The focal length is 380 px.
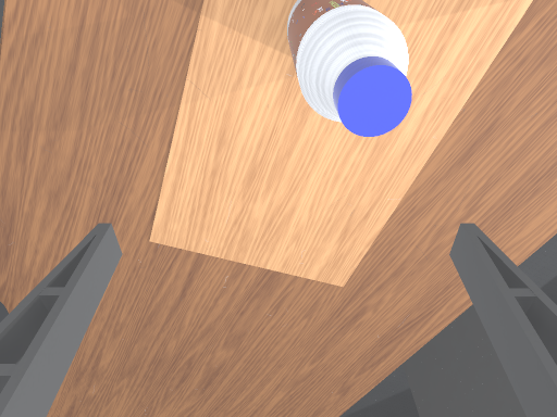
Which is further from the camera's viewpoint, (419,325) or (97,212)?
(419,325)

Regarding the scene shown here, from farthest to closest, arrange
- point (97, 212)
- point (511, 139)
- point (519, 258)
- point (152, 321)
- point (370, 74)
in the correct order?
point (152, 321)
point (519, 258)
point (97, 212)
point (511, 139)
point (370, 74)

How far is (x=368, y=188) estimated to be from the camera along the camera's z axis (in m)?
0.357

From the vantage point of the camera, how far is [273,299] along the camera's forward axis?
444 mm

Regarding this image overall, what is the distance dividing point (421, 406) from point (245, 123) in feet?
5.916

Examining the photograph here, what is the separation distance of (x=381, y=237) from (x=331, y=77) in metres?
0.255

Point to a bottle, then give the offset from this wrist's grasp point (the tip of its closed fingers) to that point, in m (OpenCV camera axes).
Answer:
[350, 63], offset (0.028, -0.069, 0.048)

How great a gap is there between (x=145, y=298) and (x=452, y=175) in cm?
34.7

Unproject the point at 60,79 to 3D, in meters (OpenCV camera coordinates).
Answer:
(-0.165, -0.098, 0.291)

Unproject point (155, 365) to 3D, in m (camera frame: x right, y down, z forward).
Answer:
(-0.165, 0.209, 0.512)

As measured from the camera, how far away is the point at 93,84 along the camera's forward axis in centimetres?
29.4

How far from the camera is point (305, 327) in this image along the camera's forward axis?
0.476 meters

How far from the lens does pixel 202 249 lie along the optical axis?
0.393 meters

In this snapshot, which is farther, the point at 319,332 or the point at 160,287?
the point at 319,332

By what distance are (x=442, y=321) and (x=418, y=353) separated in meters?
1.526

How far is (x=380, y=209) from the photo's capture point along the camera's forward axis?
1.219ft

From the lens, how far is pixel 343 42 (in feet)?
0.553

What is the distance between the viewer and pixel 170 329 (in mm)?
469
